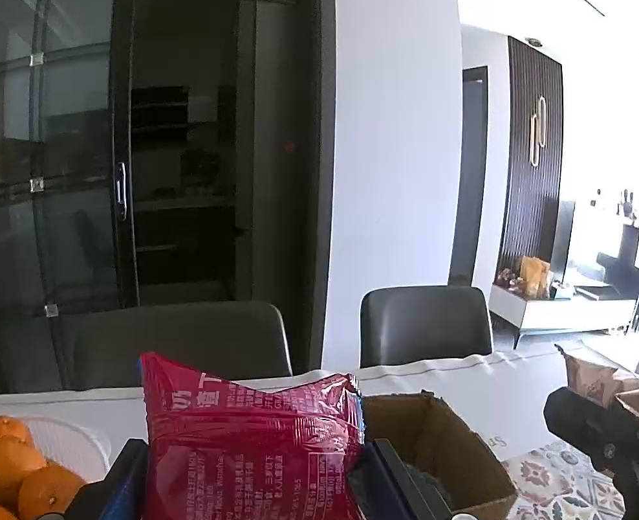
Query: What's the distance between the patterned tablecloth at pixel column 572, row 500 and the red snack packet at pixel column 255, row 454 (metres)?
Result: 0.534
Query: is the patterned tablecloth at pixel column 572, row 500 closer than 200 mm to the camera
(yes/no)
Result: No
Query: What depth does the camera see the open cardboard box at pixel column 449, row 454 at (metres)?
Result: 0.316
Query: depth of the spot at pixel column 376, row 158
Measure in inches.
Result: 59.3
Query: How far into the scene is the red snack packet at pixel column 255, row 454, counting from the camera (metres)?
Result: 0.085
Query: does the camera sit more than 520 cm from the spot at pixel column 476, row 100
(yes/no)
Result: No
